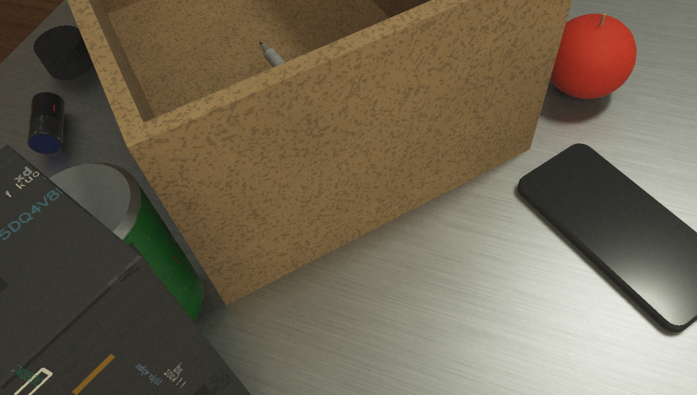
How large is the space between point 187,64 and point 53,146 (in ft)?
0.455

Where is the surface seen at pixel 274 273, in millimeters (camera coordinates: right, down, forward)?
(-52, 53, 391)

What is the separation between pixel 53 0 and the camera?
201.7cm

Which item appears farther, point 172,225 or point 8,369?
point 172,225

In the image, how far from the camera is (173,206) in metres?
0.293

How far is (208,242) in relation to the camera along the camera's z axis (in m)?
0.329

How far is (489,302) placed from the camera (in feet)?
1.234

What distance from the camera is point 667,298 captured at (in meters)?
0.359

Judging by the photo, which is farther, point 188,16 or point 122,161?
point 188,16

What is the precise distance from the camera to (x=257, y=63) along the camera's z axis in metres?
0.524

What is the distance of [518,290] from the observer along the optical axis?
0.379 m

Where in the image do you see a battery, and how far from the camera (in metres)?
(46, 123), 0.471 metres

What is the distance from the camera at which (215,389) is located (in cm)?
25.4

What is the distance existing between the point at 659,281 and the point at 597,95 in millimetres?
157

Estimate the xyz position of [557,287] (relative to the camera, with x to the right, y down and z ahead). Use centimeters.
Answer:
(14.0, 6.0, 37.8)

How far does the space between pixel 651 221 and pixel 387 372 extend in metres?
0.210

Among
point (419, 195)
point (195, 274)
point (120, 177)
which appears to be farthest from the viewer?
point (419, 195)

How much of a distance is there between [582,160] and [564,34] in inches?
3.98
